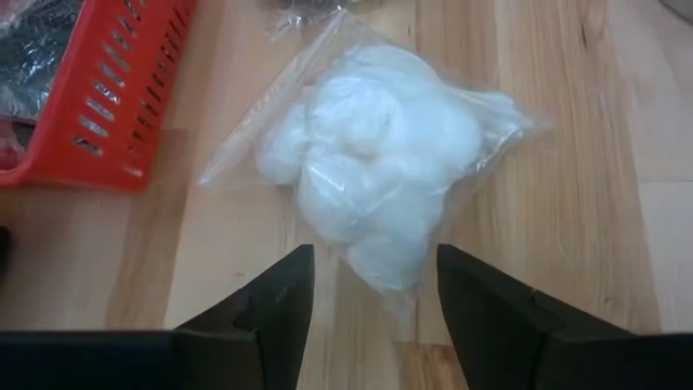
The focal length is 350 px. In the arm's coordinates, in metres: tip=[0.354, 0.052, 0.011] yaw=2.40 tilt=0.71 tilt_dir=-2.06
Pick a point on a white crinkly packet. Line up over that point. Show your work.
White crinkly packet: pixel (374, 206)
Spot straight below the gripper: (381, 259)
Offset right in the picture ≈ -0.001 m
Offset up in the picture ≈ 0.016 m
Picture right, in the arm's axes = (cos(yaw), sin(yaw)) = (cos(2.40), sin(2.40)) = (-0.737, 0.675)
Picture up, in the arm's axes = (-sin(yaw), cos(yaw)) = (-0.675, -0.737)
Move = offset right × picture right + offset up × picture up = -0.001 × (-0.737, 0.675) + 0.016 × (-0.675, -0.737) = (-0.010, -0.012) m
Target = tip + move = (0.354, 0.052) + (-0.010, -0.012) = (0.344, 0.040) m
Length of the move = √((-0.010)² + (-0.012)²) = 0.016 m
Lined up before the move (within 0.02 m)? 0.016 < 0.02, so yes
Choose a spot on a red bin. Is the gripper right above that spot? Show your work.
Red bin: pixel (103, 99)
Spot straight below the gripper: (381, 259)
Offset right in the picture ≈ -0.094 m
Offset up in the picture ≈ 0.057 m
Picture right, in the arm's axes = (cos(yaw), sin(yaw)) = (cos(2.40), sin(2.40)) = (-0.737, 0.675)
Picture up, in the arm's axes = (-sin(yaw), cos(yaw)) = (-0.675, -0.737)
Move = offset right × picture right + offset up × picture up = -0.094 × (-0.737, 0.675) + 0.057 × (-0.675, -0.737) = (0.031, -0.105) m
Target = tip + move = (0.354, 0.052) + (0.031, -0.105) = (0.385, -0.053) m
Length of the move = √(0.031² + (-0.105)²) = 0.109 m
Lined up (within 0.02 m)? 0.109 ≥ 0.02, so no
